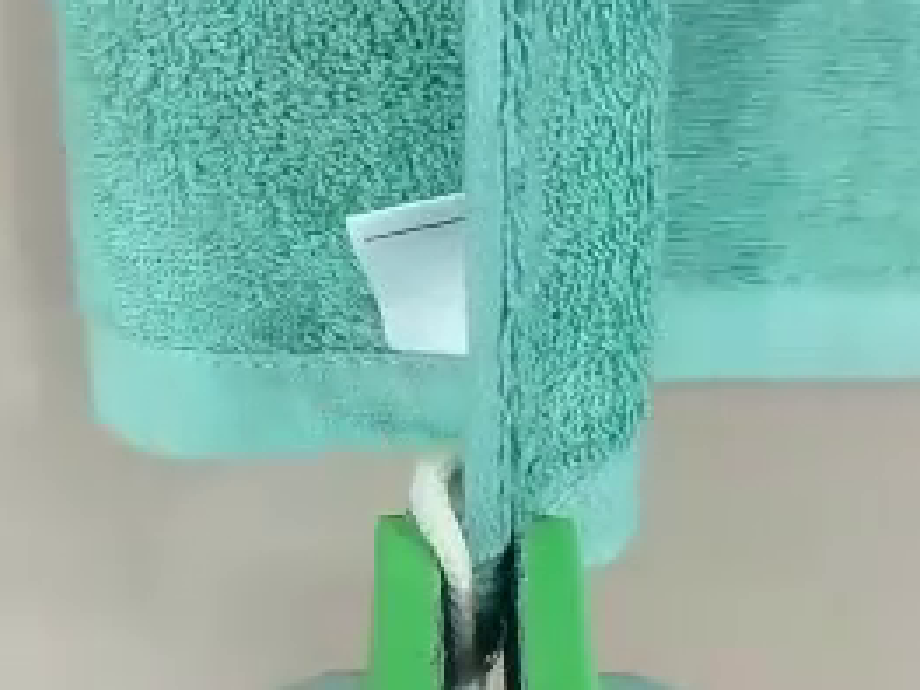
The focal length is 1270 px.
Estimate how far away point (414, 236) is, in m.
0.209
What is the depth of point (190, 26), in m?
0.207
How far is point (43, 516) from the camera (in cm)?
24.4
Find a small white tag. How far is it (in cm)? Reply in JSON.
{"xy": [411, 246], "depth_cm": 21.0}
